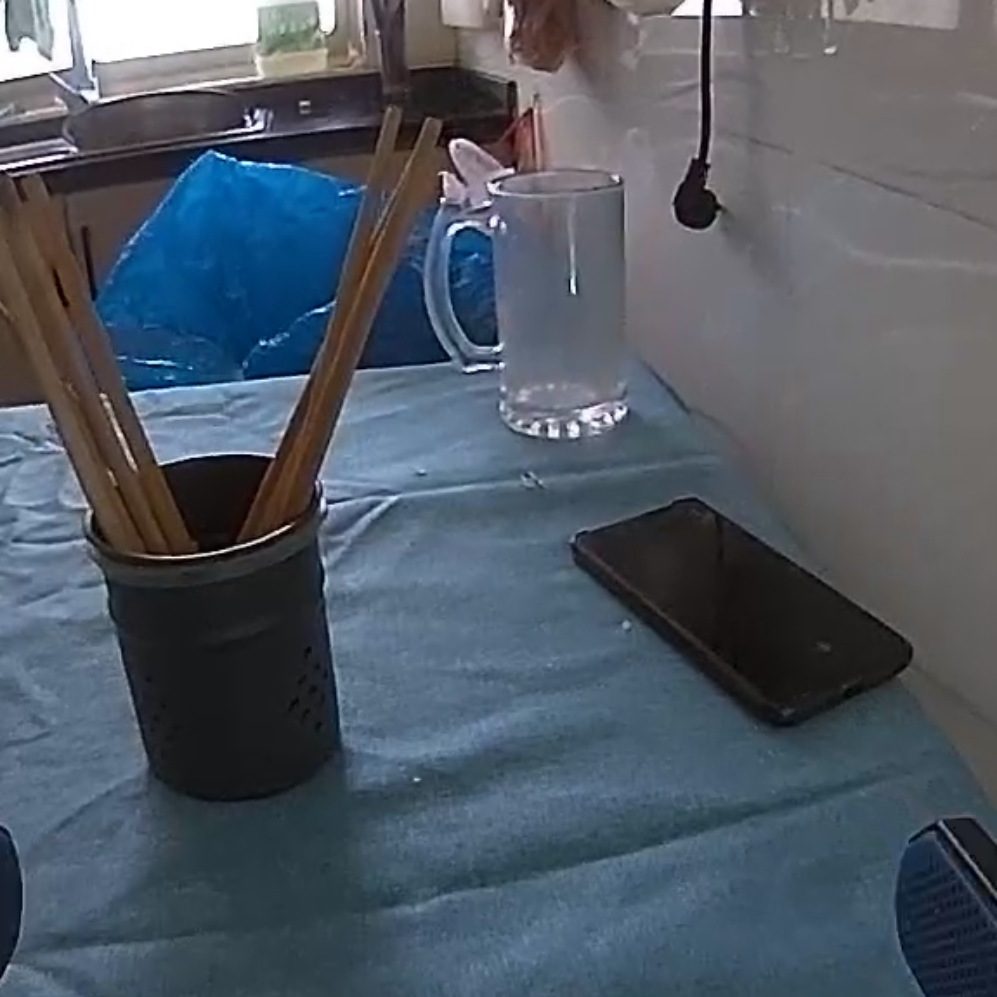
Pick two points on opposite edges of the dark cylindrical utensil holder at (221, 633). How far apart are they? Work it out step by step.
Physical size ≈ 12.4 cm
Edges: (189, 460), (272, 793)
Size in the image = sqrt((272 - 189)^2 + (793 - 460)^2) = 343 px
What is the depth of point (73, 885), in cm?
32.2
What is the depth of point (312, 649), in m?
0.36
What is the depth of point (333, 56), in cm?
204.1
